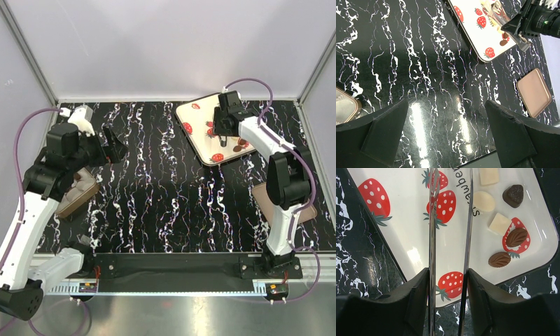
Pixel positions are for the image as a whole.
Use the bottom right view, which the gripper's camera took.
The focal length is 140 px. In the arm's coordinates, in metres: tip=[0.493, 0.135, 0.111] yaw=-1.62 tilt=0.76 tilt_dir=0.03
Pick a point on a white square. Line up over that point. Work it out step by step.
White square: at (500, 224)
Where the gripper would land: (452, 258)
Error right in the picture ≈ 0.075 m
Error up in the picture ≈ 0.057 m
Picture right, in the arm's axes = (cos(yaw), sin(yaw)) = (cos(-1.62), sin(-1.62)) = (-0.049, -0.999)
Picture up, in the arm's axes = (-sin(yaw), cos(yaw)) = (0.999, -0.049)
Move = error right × picture right + error up × picture up = 0.075 × (-0.049, -0.999) + 0.057 × (0.999, -0.049) = (0.053, -0.078) m
Goal = tip + move = (0.493, 0.135) + (0.053, -0.078) = (0.546, 0.057) m
Distance to move = √(0.053² + (-0.078)²) = 0.094 m
Lined up before moving (within 0.02 m)? 0.094 ≥ 0.02, so no
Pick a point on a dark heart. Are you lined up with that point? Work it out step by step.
Dark heart: at (512, 195)
Where the gripper would land: (452, 258)
Error right in the picture ≈ 0.094 m
Error up in the picture ≈ 0.100 m
Picture right, in the arm's axes = (cos(yaw), sin(yaw)) = (cos(-1.62), sin(-1.62)) = (-0.049, -0.999)
Picture up, in the arm's axes = (-sin(yaw), cos(yaw)) = (0.999, -0.049)
Move = error right × picture right + error up × picture up = 0.094 × (-0.049, -0.999) + 0.100 × (0.999, -0.049) = (0.095, -0.099) m
Goal = tip + move = (0.493, 0.135) + (0.095, -0.099) = (0.588, 0.036) m
Distance to move = √(0.095² + (-0.099)²) = 0.137 m
Lined up (within 0.02 m)? 0.137 ≥ 0.02, so no
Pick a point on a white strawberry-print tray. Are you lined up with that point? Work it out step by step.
White strawberry-print tray: at (406, 231)
Where the gripper would land: (452, 258)
Error right in the picture ≈ -0.080 m
Error up in the picture ≈ 0.047 m
Picture right, in the arm's axes = (cos(yaw), sin(yaw)) = (cos(-1.62), sin(-1.62)) = (-0.049, -0.999)
Picture up, in the arm's axes = (-sin(yaw), cos(yaw)) = (0.999, -0.049)
Move = error right × picture right + error up × picture up = -0.080 × (-0.049, -0.999) + 0.047 × (0.999, -0.049) = (0.051, 0.078) m
Goal = tip + move = (0.493, 0.135) + (0.051, 0.078) = (0.544, 0.213) m
Distance to move = √(0.051² + 0.078²) = 0.093 m
Lined up (within 0.02 m)? 0.093 ≥ 0.02, so no
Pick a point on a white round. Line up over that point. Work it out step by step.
White round: at (483, 201)
Where the gripper would land: (452, 258)
Error right in the picture ≈ 0.051 m
Error up in the picture ≈ 0.094 m
Picture right, in the arm's axes = (cos(yaw), sin(yaw)) = (cos(-1.62), sin(-1.62)) = (-0.049, -0.999)
Picture up, in the arm's axes = (-sin(yaw), cos(yaw)) = (0.999, -0.049)
Move = error right × picture right + error up × picture up = 0.051 × (-0.049, -0.999) + 0.094 × (0.999, -0.049) = (0.091, -0.056) m
Goal = tip + move = (0.493, 0.135) + (0.091, -0.056) = (0.584, 0.079) m
Distance to move = √(0.091² + (-0.056)²) = 0.107 m
Lined up before moving (within 0.02 m)? 0.107 ≥ 0.02, so no
